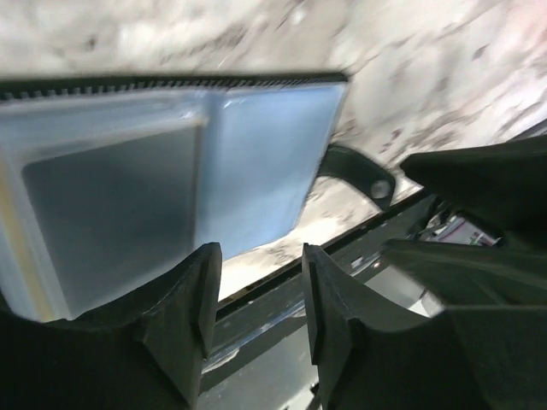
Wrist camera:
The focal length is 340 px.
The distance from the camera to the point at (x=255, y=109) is 13 cm.
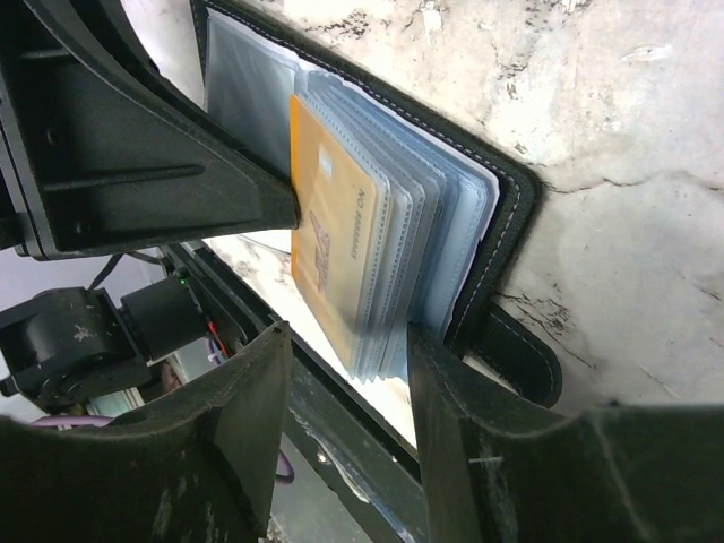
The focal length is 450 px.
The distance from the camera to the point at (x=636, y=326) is 10 cm.
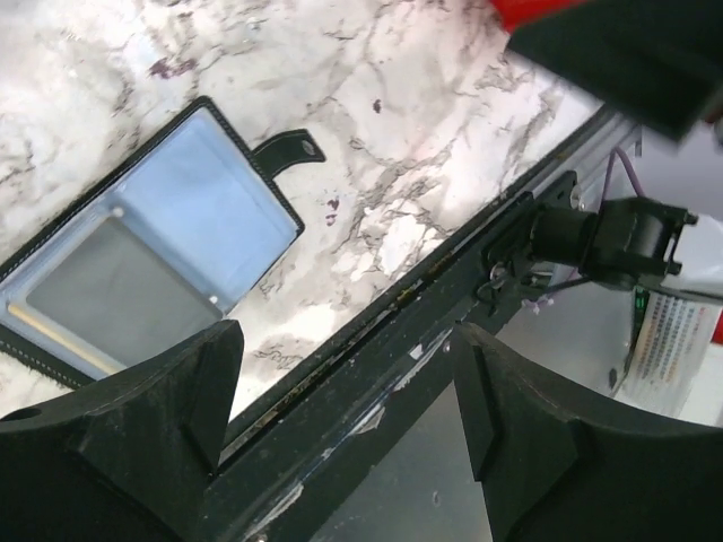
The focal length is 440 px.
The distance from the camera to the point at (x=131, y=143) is 22 cm.
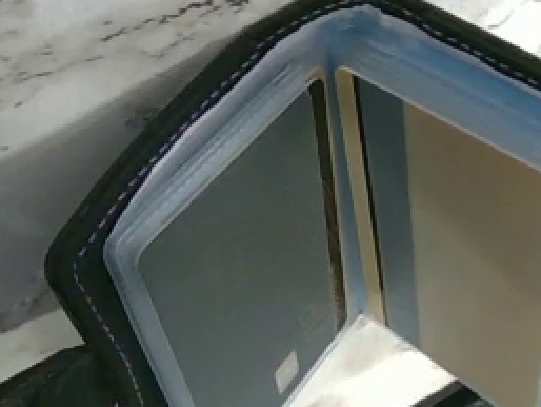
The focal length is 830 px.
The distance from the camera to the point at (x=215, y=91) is 15 cm.
